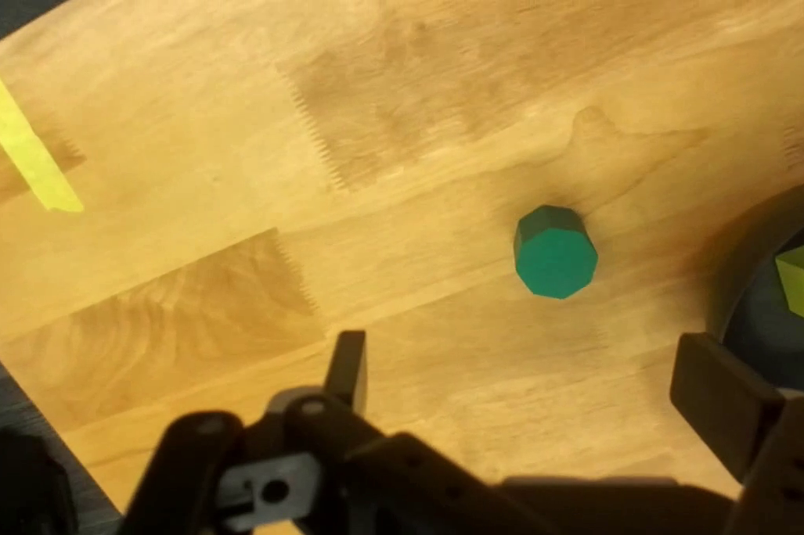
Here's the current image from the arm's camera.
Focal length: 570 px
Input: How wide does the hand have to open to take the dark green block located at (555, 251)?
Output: 3.8 centimeters
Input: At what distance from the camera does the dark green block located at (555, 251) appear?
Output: 28.6 centimeters
